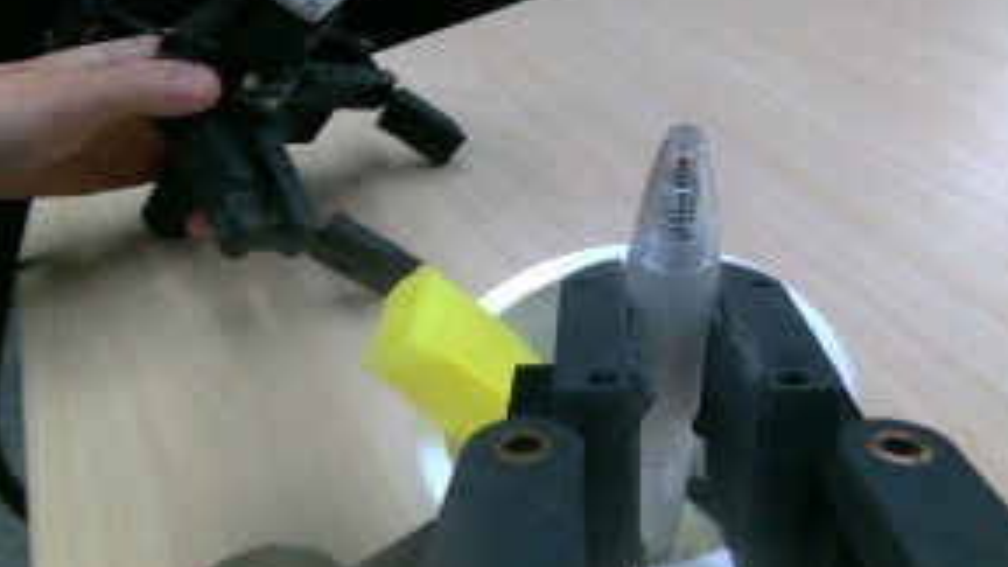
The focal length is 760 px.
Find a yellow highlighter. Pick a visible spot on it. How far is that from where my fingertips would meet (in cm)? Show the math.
Where the fingertips would meet: pixel (657, 323), depth ≈ 11.2 cm
Yellow highlighter: pixel (439, 351), depth ≈ 13.5 cm
Ahead = object depth - fingertip depth = 13.5 - 11.2 = 2.3 cm
Right of the fingertips ≈ -3.7 cm
Down from the fingertips ≈ 0.6 cm
Total distance = √(ahead² + right² + down²) = √(2.3² + (-3.7)² + 0.6²) = 4.4 cm
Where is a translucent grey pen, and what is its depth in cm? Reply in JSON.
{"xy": [670, 232], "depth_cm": 9.4}
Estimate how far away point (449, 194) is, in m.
0.373
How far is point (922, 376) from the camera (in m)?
0.262
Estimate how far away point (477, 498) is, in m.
0.062
